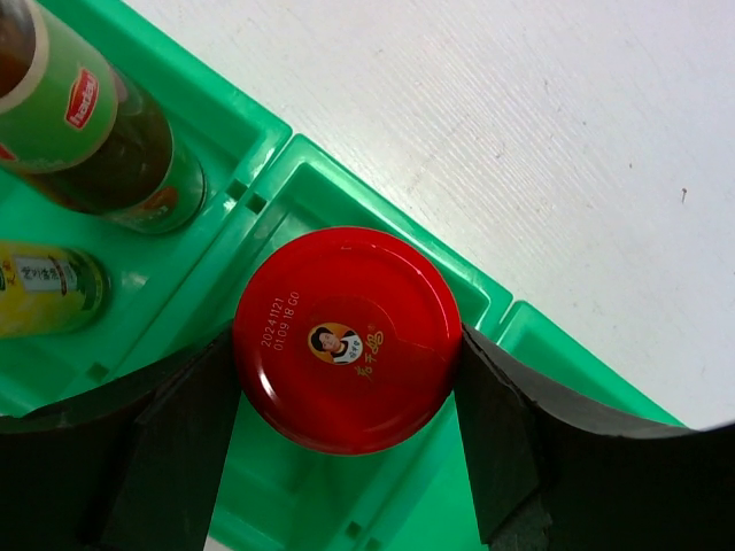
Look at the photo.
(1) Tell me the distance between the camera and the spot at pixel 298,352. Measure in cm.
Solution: 12.2 cm.
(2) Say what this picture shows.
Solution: A gripper with two black fingers holds a container with a shiny red lid above green plastic bins.
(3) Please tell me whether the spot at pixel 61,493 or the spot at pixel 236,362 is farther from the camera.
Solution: The spot at pixel 236,362.
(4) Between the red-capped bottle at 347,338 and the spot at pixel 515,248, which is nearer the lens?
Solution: The red-capped bottle at 347,338.
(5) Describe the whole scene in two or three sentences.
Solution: Seen from above, two black gripper fingers hold a red-lidded container over a row of green plastic bins. A bottle of dark liquid with a green label and a yellow container lie in the bin on the left. The bins sit on a pale, whitish surface with a few dark specks.
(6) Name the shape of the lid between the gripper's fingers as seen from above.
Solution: Round, like a circle
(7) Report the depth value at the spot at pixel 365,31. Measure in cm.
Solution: 27.1 cm.
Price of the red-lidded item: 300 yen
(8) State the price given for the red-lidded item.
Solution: 300 yen
